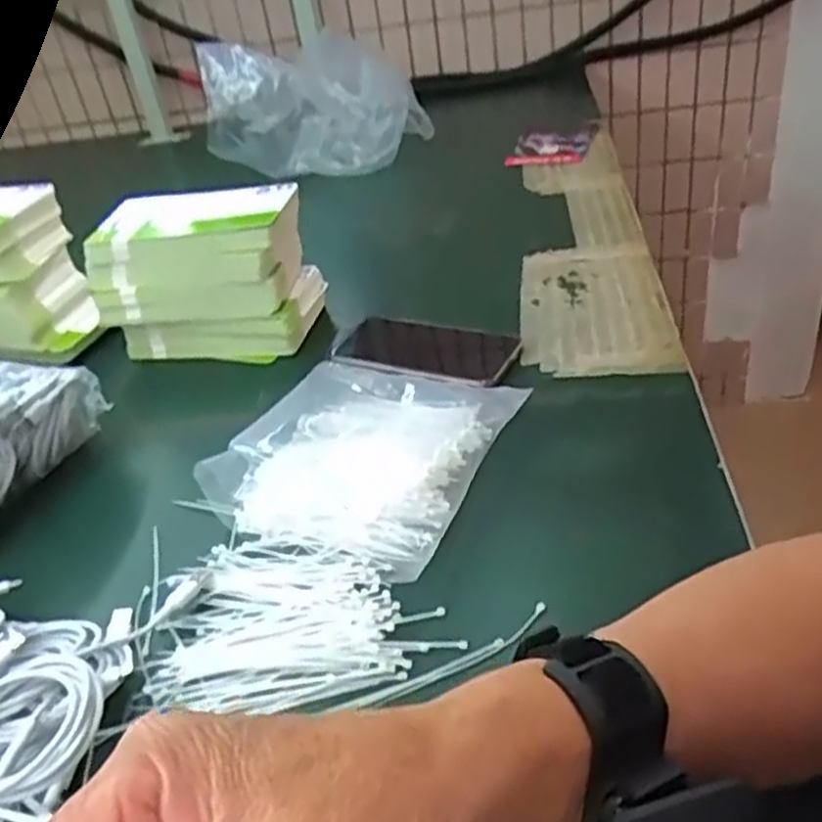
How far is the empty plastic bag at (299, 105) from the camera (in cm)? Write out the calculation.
Edges: (206, 146), (433, 124)
Physical span ≈ 30.6 cm
Span in pixels = √((433 − 206)² + (146 − 124)²) = 228 px
Focal length ≈ 790 px
Depth = focal length × physical span ÷ span in pixels = 790 × 30.6 ÷ 228 = 106.0 cm
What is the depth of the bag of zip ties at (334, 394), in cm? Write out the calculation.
Edges: (196, 463), (438, 542)
Physical span ≈ 18.9 cm
Span in pixels = √((438 − 196)² + (542 − 463)²) = 255 px
Depth = focal length × physical span ÷ span in pixels = 790 × 18.9 ÷ 255 = 58.6 cm
